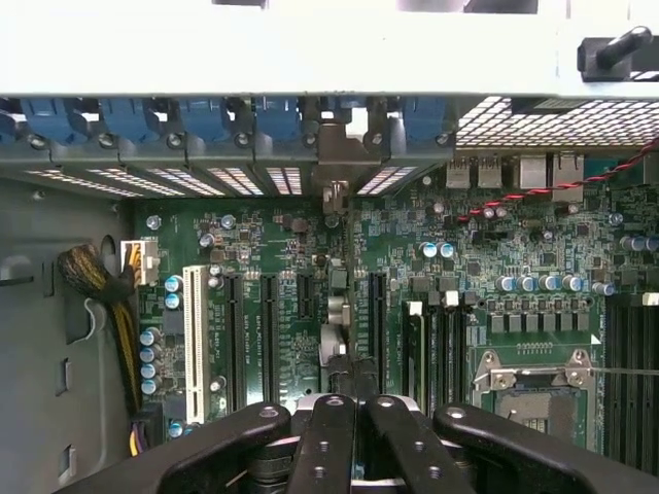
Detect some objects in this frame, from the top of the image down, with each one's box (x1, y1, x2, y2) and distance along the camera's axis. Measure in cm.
- blue plastic clip: [255, 97, 301, 142], 11.1 cm
- blue plastic clip: [402, 97, 445, 145], 11.2 cm
- blue plastic clip: [99, 98, 161, 143], 11.0 cm
- blue plastic clip: [21, 98, 90, 145], 10.8 cm
- blue plastic clip: [178, 98, 232, 142], 11.1 cm
- green motherboard: [136, 171, 656, 452], 23.9 cm
- blue silver capacitor: [439, 243, 455, 258], 23.2 cm
- black cable bundle: [58, 244, 142, 416], 16.1 cm
- white PCI slot: [183, 266, 210, 424], 21.7 cm
- black memory slot: [369, 273, 387, 393], 22.9 cm
- black PCI slot: [224, 274, 246, 412], 23.0 cm
- black PCI slot: [297, 274, 314, 320], 23.0 cm
- black PCI slot: [261, 275, 280, 402], 22.9 cm
- blue silver capacitor: [164, 275, 183, 293], 22.4 cm
- blue silver capacitor: [539, 275, 561, 291], 23.2 cm
- blue silver capacitor: [495, 276, 515, 292], 23.1 cm
- blue silver capacitor: [165, 293, 181, 310], 22.4 cm
- blue silver capacitor: [139, 327, 162, 347], 22.4 cm
- blue silver capacitor: [168, 421, 184, 438], 22.5 cm

